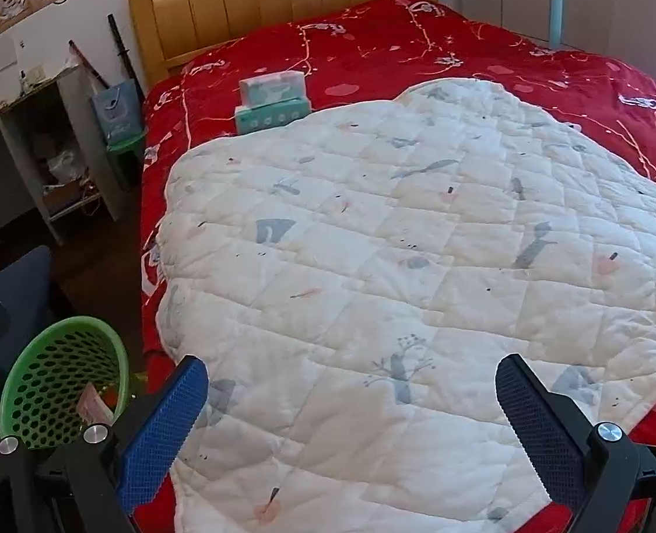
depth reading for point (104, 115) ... 1.424 meters
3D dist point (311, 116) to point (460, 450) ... 0.625 meters
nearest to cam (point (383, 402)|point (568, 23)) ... point (383, 402)
